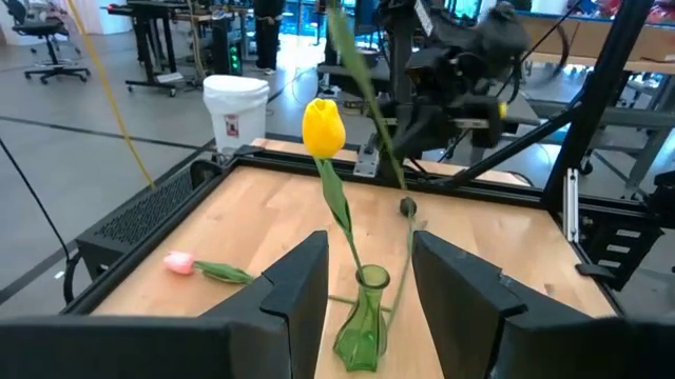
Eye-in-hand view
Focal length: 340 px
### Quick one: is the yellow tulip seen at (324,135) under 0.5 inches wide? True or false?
false

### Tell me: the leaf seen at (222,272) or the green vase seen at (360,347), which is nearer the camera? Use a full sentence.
Comparing the leaf seen at (222,272) and the green vase seen at (360,347), the smaller distance from the camera belongs to the green vase.

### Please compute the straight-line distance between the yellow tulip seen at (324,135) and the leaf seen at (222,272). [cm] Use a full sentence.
The distance from the yellow tulip seen at (324,135) to the leaf seen at (222,272) is 33.8 centimetres.

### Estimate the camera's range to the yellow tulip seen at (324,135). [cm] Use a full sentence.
In this image, the depth of the yellow tulip seen at (324,135) is roughly 24.6 centimetres.

